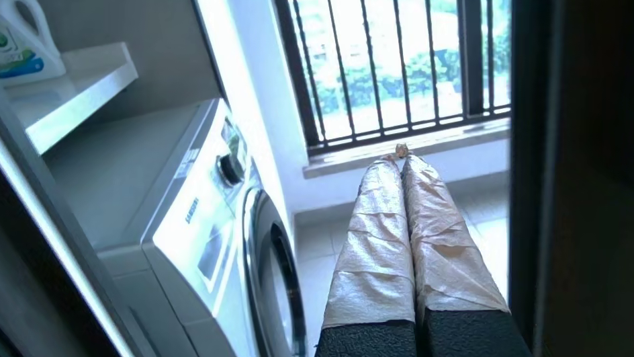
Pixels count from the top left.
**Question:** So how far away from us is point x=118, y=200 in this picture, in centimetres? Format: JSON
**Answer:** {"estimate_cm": 61.6}

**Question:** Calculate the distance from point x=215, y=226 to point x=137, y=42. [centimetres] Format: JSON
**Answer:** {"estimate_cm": 49.5}

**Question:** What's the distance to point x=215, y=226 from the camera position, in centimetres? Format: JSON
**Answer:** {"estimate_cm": 65.0}

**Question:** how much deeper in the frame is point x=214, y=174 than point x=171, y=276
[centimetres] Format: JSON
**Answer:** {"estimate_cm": 19.6}

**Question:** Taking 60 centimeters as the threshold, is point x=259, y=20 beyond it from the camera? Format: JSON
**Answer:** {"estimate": true}

